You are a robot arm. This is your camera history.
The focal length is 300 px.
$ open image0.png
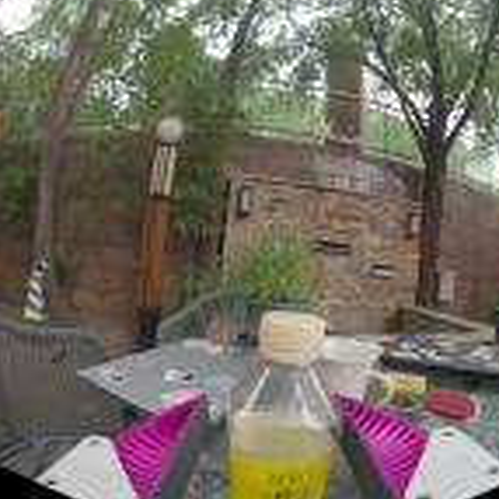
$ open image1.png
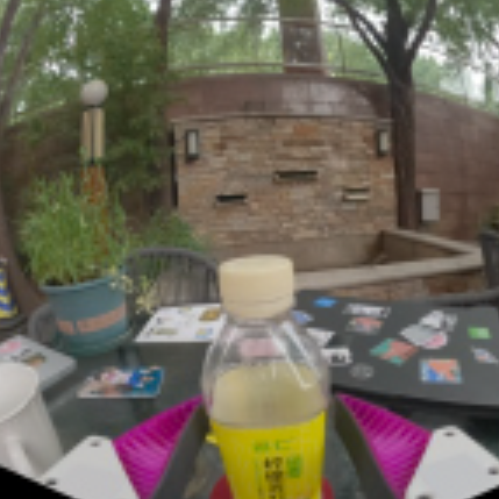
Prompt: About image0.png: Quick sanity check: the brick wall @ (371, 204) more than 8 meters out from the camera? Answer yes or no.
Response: no

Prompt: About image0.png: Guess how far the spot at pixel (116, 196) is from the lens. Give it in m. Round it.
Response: 3.0 meters

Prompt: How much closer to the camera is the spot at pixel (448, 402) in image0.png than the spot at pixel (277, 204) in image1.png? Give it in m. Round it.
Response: 2.9 meters

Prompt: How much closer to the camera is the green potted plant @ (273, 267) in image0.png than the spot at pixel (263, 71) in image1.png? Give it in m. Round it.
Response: 2.4 meters

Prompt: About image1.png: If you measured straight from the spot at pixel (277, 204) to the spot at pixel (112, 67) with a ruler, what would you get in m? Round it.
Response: 2.3 meters

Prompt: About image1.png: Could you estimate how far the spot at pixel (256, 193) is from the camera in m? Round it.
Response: 3.3 meters

